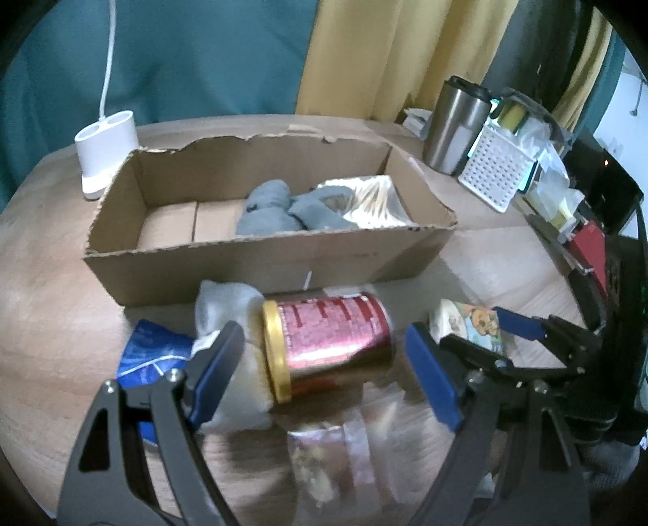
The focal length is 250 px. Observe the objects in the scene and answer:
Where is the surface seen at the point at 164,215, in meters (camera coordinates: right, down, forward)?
(-0.149, -0.044, 0.198)

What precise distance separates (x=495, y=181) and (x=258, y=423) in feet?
1.386

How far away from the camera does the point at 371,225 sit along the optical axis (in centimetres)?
19.3

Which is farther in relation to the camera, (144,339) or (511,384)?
(144,339)

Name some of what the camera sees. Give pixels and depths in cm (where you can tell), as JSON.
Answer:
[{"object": "blue packet", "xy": [150, 356], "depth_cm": 11.4}, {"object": "gold lid", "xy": [277, 352], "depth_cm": 10.0}, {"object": "grey cloth", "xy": [276, 211], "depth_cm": 16.9}, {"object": "clear bag", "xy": [332, 457]}, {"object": "white packet", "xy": [227, 308], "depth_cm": 12.5}, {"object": "open cardboard box", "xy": [259, 263], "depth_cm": 13.9}]

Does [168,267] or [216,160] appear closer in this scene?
[168,267]

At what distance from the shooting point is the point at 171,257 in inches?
4.42

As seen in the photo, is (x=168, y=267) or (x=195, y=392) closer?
(x=195, y=392)

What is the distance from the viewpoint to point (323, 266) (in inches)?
6.29

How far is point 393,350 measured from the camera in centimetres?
11.7

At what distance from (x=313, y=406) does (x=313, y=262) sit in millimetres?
90

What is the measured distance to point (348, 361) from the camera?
109mm

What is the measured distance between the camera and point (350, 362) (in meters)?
0.110

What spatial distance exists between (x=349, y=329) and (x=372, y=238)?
0.058m

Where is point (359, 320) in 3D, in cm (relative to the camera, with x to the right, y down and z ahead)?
(1.8, 2.9, 11.9)

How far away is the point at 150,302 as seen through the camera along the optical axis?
14.6cm

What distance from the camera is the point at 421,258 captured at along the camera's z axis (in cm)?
18.8

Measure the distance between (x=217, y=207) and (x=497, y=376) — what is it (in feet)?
0.837
